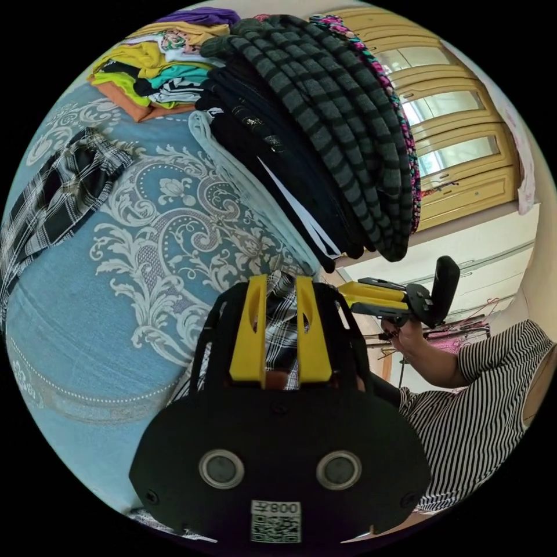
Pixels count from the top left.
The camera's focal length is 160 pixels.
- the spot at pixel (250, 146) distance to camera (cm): 24.5
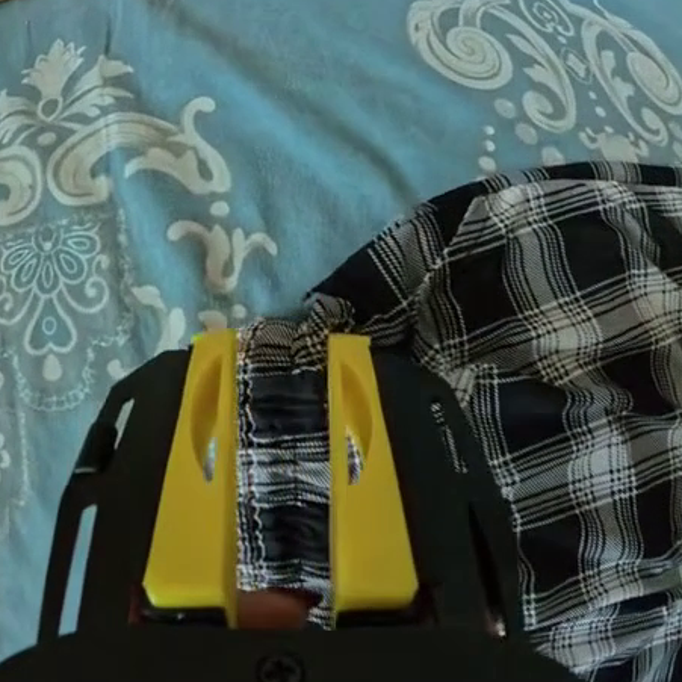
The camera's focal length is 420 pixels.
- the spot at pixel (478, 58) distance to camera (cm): 28.4
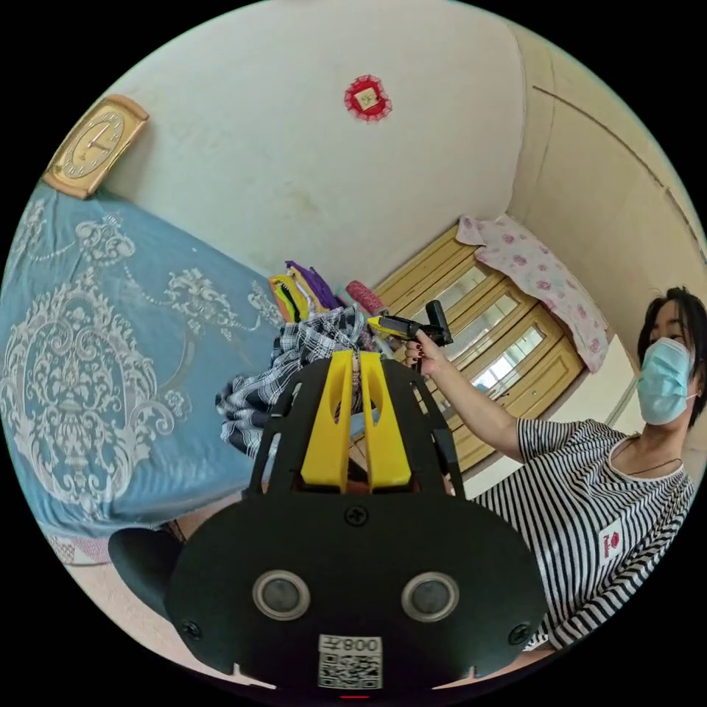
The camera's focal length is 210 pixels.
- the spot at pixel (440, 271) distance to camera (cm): 216.6
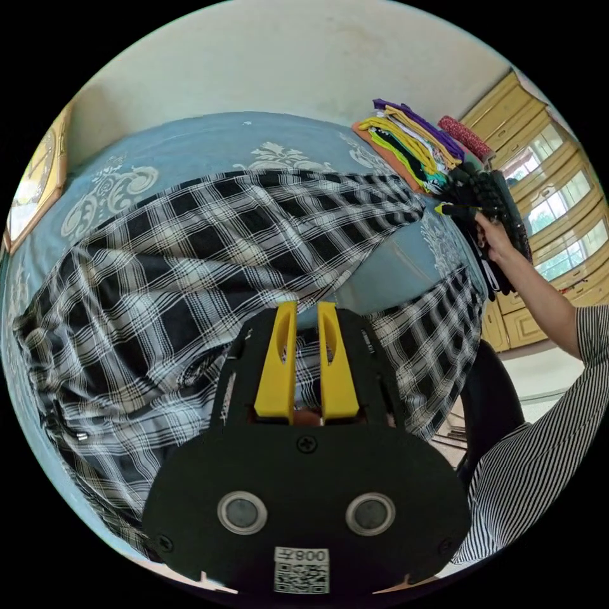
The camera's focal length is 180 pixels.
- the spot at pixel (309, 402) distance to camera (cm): 20.5
